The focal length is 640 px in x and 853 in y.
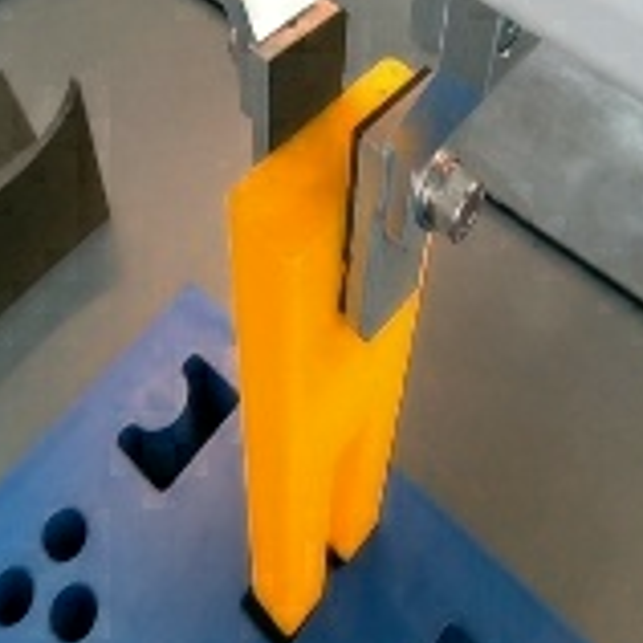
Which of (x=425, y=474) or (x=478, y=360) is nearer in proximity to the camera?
(x=425, y=474)

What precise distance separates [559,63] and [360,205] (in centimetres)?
33.0

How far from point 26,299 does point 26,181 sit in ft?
0.184

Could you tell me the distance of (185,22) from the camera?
1.693 ft

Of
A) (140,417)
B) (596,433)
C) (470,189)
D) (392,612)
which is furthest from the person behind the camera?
(596,433)

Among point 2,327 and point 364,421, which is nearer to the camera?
point 364,421

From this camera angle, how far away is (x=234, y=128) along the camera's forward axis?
454mm

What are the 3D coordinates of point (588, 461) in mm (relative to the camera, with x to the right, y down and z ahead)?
(138, 55, 331)

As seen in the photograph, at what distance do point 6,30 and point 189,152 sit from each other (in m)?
0.196

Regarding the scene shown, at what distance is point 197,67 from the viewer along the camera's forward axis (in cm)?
48.8

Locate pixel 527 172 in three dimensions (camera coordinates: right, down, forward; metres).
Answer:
(0.128, -0.069, 0.410)

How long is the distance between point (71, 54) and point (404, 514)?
391mm

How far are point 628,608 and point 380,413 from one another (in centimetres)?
18.1

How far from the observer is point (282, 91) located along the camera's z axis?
13.1 centimetres

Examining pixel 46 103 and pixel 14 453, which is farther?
pixel 46 103

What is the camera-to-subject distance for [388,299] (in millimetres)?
137

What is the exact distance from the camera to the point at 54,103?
464 mm

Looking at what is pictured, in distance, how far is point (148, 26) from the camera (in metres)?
0.513

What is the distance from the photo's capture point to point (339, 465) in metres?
0.204

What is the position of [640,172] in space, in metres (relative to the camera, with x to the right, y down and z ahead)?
(0.185, -0.064, 0.382)

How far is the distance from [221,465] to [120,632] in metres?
0.065

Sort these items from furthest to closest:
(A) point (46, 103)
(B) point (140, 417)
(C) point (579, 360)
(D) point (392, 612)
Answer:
1. (A) point (46, 103)
2. (C) point (579, 360)
3. (B) point (140, 417)
4. (D) point (392, 612)

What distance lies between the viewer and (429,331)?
1.220ft
